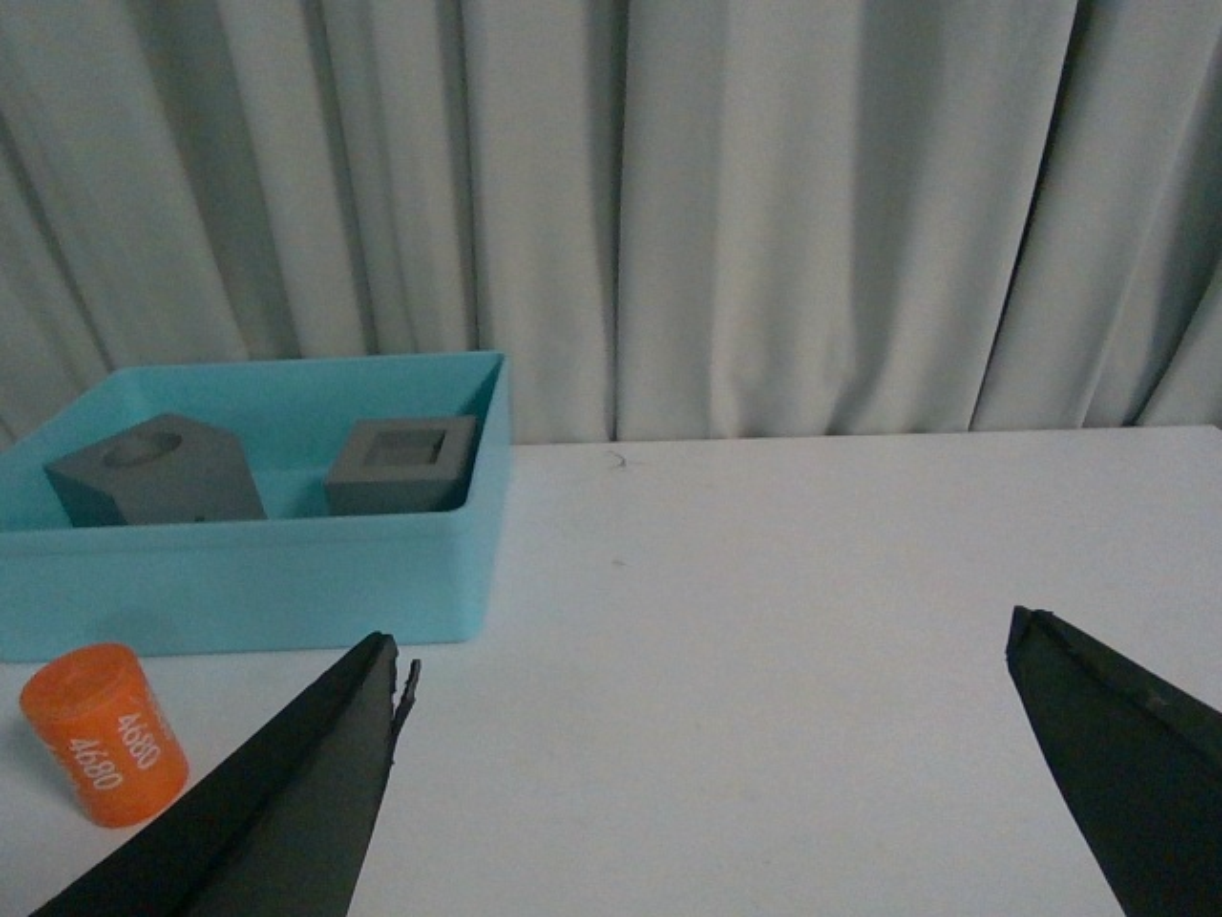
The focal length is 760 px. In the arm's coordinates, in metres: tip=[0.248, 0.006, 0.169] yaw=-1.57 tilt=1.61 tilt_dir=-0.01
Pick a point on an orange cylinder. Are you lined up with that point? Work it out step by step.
Orange cylinder: at (105, 759)
Going straight down, the gripper lands: below the image
Gap right in the image ~ -0.251 m
Gap up in the image ~ 0.170 m
Image right, in the arm's axes = (cos(yaw), sin(yaw)) = (cos(-1.57), sin(-1.57)) = (0.001, -1.000)
Image up, in the arm's axes = (-sin(yaw), cos(yaw)) = (1.000, 0.001)
Move = gap right * image right + gap up * image up = -0.251 * (0.001, -1.000) + 0.170 * (1.000, 0.001) = (0.170, 0.251) m
New position = tip + move = (0.248, 0.006) + (0.170, 0.251) = (0.418, 0.257) m
Distance to move = sqrt(0.170**2 + 0.251**2) = 0.303 m
Lined up (within 0.02 m)? 0.303 >= 0.02, so no
